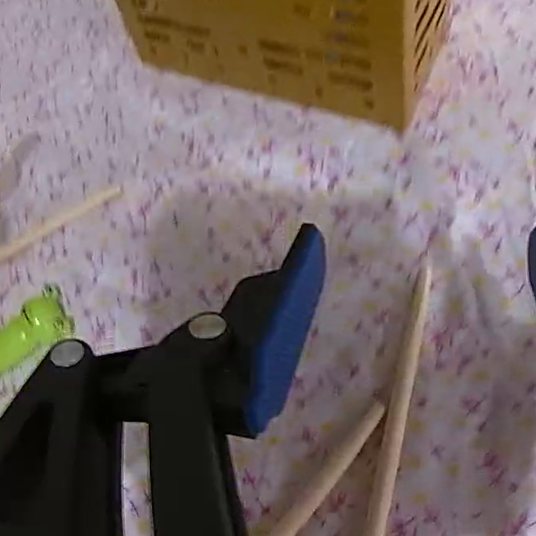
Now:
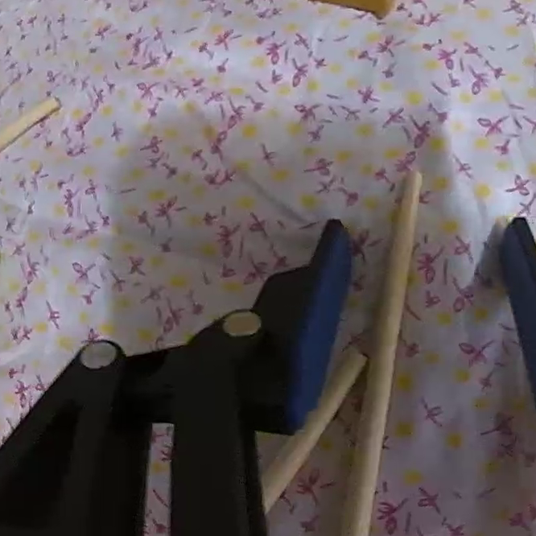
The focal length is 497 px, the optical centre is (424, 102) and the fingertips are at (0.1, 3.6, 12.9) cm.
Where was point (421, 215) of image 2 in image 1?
[431, 300]
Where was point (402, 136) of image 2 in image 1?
[417, 237]
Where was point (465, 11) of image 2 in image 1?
[470, 131]
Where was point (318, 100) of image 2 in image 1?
[349, 205]
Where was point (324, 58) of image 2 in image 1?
[353, 169]
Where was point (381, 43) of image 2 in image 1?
[401, 158]
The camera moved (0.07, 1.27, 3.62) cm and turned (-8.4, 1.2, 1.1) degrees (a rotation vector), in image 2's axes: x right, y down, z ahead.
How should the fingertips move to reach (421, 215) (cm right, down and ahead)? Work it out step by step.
Match in image 1: (431, 300)
Lens distortion: too large to triangulate
Estimated depth ≈ 12.8 cm
Right of the camera = (x − centre x) × depth / focal length = (421 − 424) × 12.8 / 497 = -0.1 cm
Down from the camera = (y − centre y) × depth / focal length = (215 − 102) × 12.8 / 497 = 2.9 cm
From the fingertips = (right, down, depth) − fingertips = (-0.1, 2.9, 12.8) − (0.1, 3.6, 12.9) = (-0.2, -0.7, -0.1) cm
Between the fingers? yes
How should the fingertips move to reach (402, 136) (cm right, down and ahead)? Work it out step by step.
Match in image 1: (417, 237)
Lens distortion: too large to triangulate
Estimated depth ≈ 14.1 cm
Right of the camera = (x − centre x) × depth / focal length = (402 − 424) × 14.1 / 497 = -0.6 cm
Down from the camera = (y − centre y) × depth / focal length = (136 − 102) × 14.1 / 497 = 1.0 cm
From the fingertips = (right, down, depth) − fingertips = (-0.6, 1.0, 14.1) − (0.1, 3.6, 12.9) = (-0.7, -2.6, 1.2) cm
Between the fingers? no
